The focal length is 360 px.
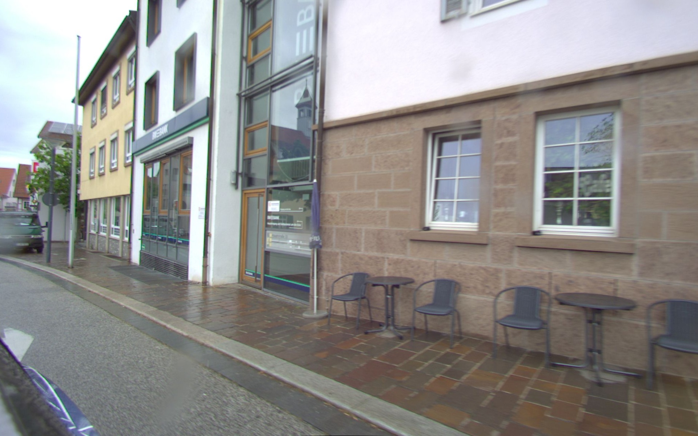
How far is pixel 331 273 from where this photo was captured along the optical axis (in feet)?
36.6

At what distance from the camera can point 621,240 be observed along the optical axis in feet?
12.1

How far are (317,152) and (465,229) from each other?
115 inches

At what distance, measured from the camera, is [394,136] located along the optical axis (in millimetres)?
5549

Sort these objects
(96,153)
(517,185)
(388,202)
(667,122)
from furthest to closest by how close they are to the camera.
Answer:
(96,153)
(388,202)
(517,185)
(667,122)

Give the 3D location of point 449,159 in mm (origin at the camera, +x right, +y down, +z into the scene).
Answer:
(1786, -943, 6117)

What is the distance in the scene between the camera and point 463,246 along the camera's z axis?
4.78 meters

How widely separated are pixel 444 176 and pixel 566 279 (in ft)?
6.76

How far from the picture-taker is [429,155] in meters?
5.34

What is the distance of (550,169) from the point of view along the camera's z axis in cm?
440

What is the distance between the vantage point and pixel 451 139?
5.55 metres

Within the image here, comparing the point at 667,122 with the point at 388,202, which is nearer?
the point at 667,122

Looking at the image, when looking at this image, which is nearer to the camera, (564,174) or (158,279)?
(564,174)

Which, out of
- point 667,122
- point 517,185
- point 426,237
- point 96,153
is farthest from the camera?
point 96,153

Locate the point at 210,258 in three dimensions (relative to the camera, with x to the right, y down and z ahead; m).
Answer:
(-3.14, 0.96, 8.57)

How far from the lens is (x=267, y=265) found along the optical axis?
26.4 feet

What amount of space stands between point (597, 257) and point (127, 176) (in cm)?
1780

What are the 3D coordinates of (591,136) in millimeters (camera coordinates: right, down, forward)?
(2891, -906, 4228)

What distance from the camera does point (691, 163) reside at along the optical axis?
11.4 feet

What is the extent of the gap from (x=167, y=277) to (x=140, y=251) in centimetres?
394

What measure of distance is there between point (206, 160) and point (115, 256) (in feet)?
41.9

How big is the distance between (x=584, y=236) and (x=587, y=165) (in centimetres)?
83

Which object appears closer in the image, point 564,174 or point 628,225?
point 628,225
